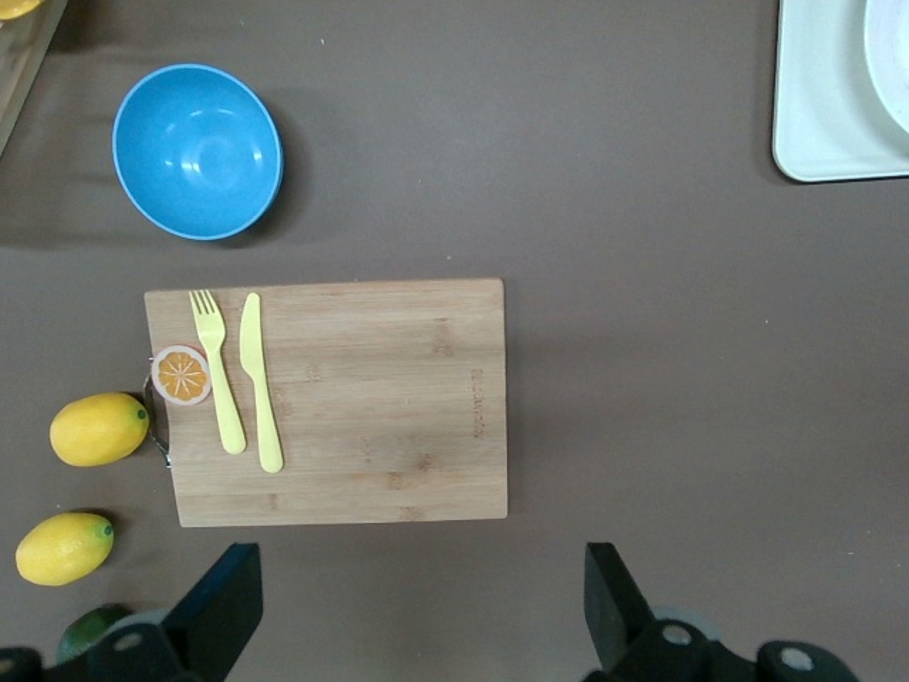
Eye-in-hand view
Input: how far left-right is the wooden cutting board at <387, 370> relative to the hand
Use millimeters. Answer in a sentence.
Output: Lining my fingers up with the wooden cutting board at <387, 370> takes a sideways move of 57 millimetres to the left.
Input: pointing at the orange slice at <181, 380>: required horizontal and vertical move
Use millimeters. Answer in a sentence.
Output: Lining the jaws up with the orange slice at <181, 380> requires a translation of 251 millimetres to the left and 1 millimetre up.
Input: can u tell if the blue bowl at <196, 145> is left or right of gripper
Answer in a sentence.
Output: Horizontally, the blue bowl at <196, 145> is offset from the gripper to the left.
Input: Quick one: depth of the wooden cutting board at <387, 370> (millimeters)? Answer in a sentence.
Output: In camera coordinates, the wooden cutting board at <387, 370> has a depth of 514 millimetres.
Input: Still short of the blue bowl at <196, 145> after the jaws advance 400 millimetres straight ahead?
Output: Nope.
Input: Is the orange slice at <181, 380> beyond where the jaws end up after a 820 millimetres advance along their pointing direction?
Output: Nope.
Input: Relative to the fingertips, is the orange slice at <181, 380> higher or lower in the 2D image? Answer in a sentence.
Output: In the 2D image, the orange slice at <181, 380> appears higher than the fingertips.
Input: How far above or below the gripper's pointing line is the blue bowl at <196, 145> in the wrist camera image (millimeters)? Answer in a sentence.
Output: Seen from the wrist camera, the blue bowl at <196, 145> sits off the gripper axis vertically, at 208 millimetres up.
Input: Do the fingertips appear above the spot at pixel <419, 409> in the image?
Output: Nope.
